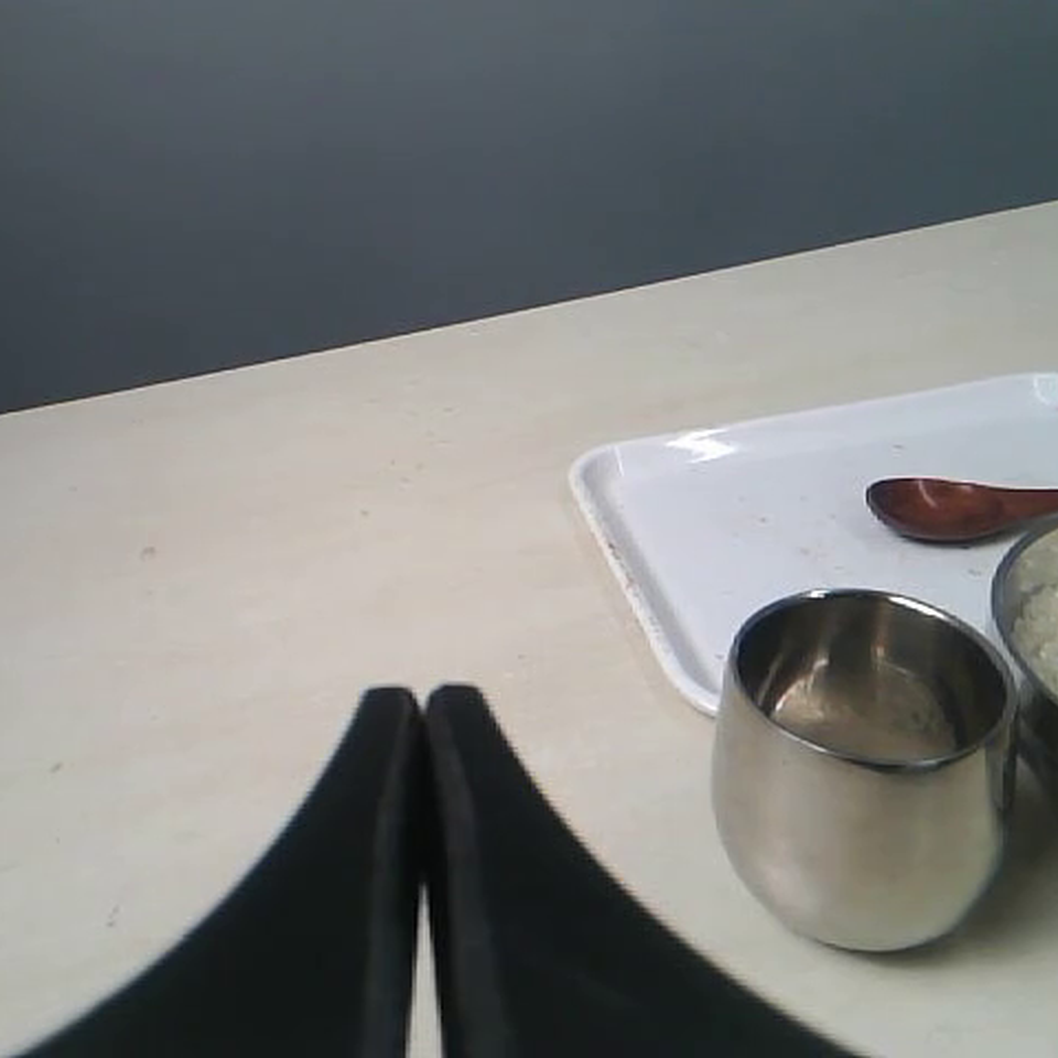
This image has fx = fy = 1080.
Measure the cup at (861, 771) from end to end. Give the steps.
Physical span ≈ 10.4 cm
Edges: (844, 948), (880, 592)
Span in the image = sqrt((880 - 844)^2 + (948 - 592)^2) = 358 px
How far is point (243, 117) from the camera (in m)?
0.826
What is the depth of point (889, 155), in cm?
93.8
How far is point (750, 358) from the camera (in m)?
0.640
